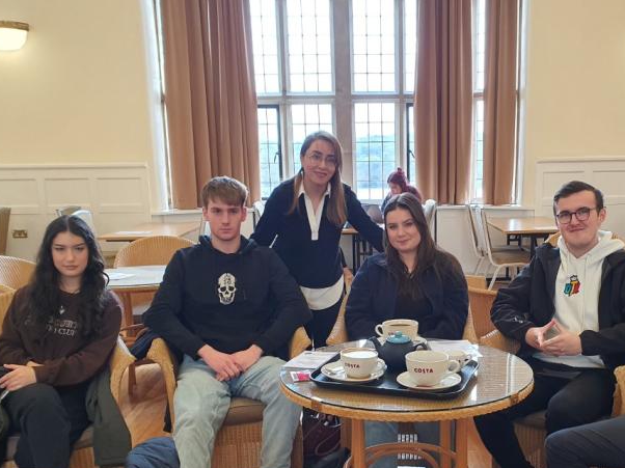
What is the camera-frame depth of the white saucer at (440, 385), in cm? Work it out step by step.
Edges: (396, 380), (461, 381)
Physical size across the line of sight ≈ 16.0 cm
Apparent size = √((461 − 396)² + (381 − 380)²) = 65 px
Focal length ≈ 630 px
Depth = focal length × physical size ÷ apparent size = 630 × 16.0 ÷ 65 = 155.1 cm
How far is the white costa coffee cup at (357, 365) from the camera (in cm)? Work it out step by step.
Edges: (340, 361), (379, 361)
Physical size across the line of sight ≈ 9.5 cm
Apparent size = 379 − 340 = 39 px
Depth = focal length × physical size ÷ apparent size = 630 × 9.5 ÷ 39 = 153.5 cm
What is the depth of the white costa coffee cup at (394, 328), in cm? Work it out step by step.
Edges: (374, 328), (418, 330)
Physical size across the line of sight ≈ 12.3 cm
Apparent size = √((418 − 374)² + (330 − 328)²) = 44 px
Depth = focal length × physical size ÷ apparent size = 630 × 12.3 ÷ 44 = 176.1 cm
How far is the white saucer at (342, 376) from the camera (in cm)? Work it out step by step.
Edges: (320, 372), (385, 371)
Physical size across the line of sight ≈ 16.7 cm
Apparent size = √((385 − 320)² + (372 − 371)²) = 65 px
Depth = focal length × physical size ÷ apparent size = 630 × 16.7 ÷ 65 = 161.9 cm
